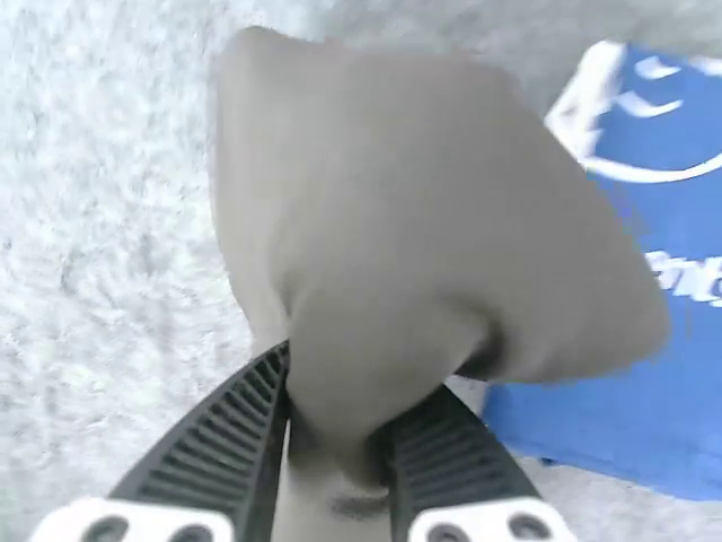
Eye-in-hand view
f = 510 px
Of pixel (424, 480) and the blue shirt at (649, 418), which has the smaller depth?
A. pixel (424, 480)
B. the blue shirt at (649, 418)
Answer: A
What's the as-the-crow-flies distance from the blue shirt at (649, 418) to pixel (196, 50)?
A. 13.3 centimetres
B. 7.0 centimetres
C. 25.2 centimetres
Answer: C
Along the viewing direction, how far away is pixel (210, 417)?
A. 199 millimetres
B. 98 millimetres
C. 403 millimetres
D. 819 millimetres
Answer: B
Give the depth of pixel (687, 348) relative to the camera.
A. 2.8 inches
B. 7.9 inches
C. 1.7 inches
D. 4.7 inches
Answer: B
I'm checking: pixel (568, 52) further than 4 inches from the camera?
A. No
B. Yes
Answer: B
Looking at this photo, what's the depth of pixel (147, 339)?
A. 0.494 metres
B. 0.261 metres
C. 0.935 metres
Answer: B
